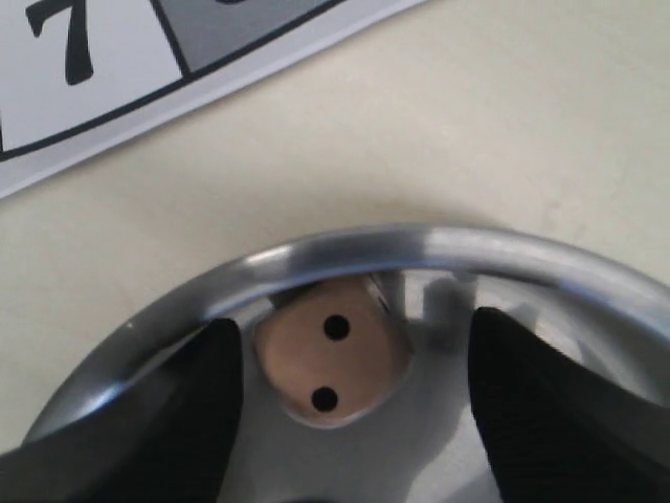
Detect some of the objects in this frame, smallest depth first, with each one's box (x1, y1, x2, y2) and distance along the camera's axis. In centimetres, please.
white printed number sheet: [0, 0, 424, 197], 13.5 cm
metal bowl: [27, 224, 670, 503], 13.9 cm

